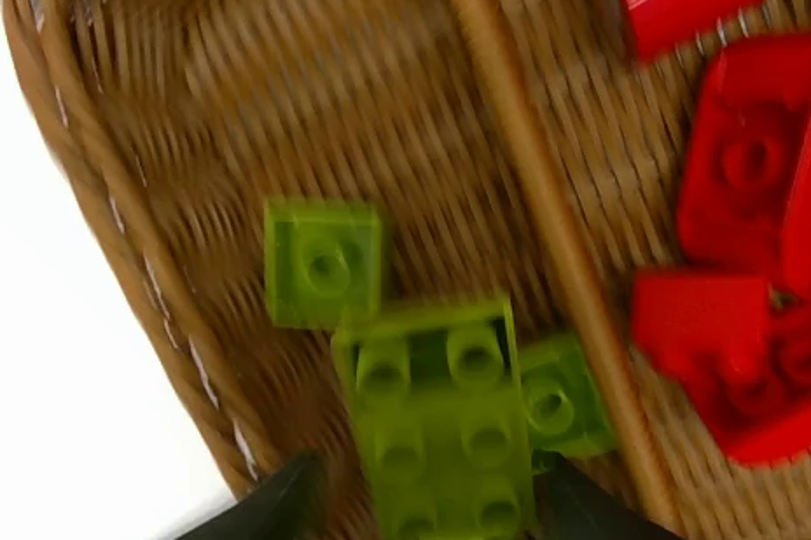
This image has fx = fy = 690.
Input: To shrink the gap between the green brick at 324,245 and the red lego at 778,119, which way in the picture should the green brick at 324,245 be slid, left or right?
Output: Right
Input: If the image is covered over from the bottom upward, is the green brick at 324,245 hidden before the red lego at 778,119?
Output: Yes
Input: Imagine looking back at the camera from the far side of the scene. Would the green brick at 324,245 be on your left or right compared to the red lego at 778,119?
Output: Right
